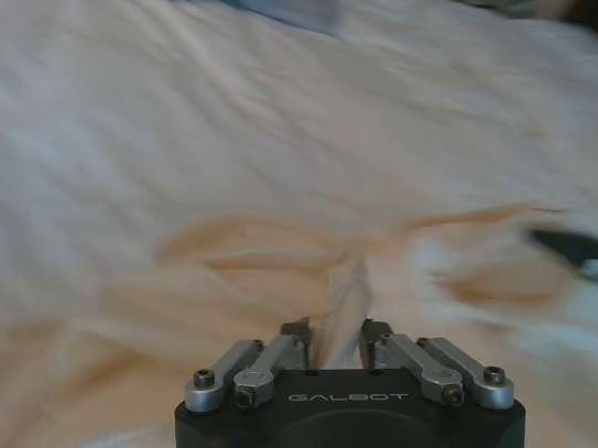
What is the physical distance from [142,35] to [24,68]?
0.639ft

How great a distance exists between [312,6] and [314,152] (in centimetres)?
52.9

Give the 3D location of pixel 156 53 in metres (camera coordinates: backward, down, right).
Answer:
(-0.591, -0.230, -0.190)

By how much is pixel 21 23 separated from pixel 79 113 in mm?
199

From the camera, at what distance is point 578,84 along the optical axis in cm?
105.3

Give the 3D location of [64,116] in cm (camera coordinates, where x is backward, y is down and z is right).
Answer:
(-43.6, -10.7, -23.2)

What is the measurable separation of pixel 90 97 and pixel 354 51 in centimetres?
59.1

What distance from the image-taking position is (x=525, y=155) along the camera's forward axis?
2.413ft

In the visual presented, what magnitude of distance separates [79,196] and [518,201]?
55.9 centimetres

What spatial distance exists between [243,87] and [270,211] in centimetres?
25.1

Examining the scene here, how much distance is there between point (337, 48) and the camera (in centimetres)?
86.4

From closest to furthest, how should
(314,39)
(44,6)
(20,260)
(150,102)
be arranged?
1. (20,260)
2. (150,102)
3. (44,6)
4. (314,39)

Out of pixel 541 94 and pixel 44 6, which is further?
pixel 541 94

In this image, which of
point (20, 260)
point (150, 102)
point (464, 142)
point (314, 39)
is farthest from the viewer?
point (314, 39)

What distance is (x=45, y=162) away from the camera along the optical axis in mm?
390

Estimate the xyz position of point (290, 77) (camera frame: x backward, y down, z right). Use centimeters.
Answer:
(-67.9, -22.8, -1.3)

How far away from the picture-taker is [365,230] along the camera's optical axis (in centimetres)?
47.5

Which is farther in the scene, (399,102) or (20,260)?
(399,102)

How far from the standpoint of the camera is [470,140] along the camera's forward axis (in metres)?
0.715

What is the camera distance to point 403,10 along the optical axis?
1344mm

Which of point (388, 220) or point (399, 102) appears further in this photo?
point (399, 102)

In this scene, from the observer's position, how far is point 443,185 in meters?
0.592

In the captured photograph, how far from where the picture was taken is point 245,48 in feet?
2.304
